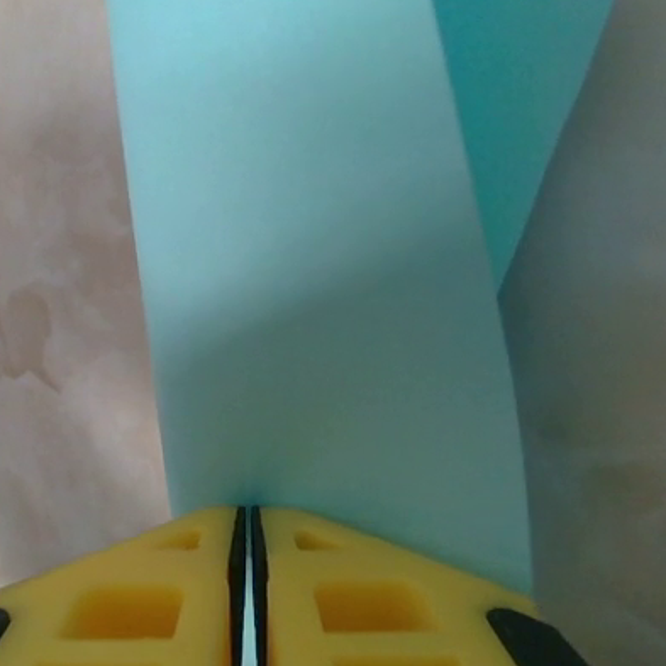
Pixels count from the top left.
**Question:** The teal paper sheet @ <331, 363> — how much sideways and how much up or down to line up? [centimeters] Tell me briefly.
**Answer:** Shift it 1.0cm right and 2.7cm up.

